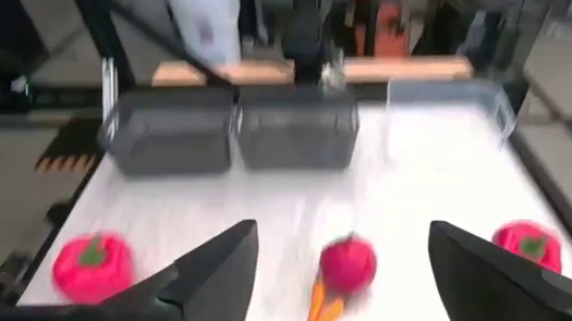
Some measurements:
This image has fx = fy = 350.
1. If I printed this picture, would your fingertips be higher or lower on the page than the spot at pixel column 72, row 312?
higher
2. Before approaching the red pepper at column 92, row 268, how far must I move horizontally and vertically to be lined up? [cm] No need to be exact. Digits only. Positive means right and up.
(-25, -17)
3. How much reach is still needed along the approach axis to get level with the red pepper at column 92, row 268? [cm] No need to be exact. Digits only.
22
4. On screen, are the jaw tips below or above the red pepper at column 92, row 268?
above
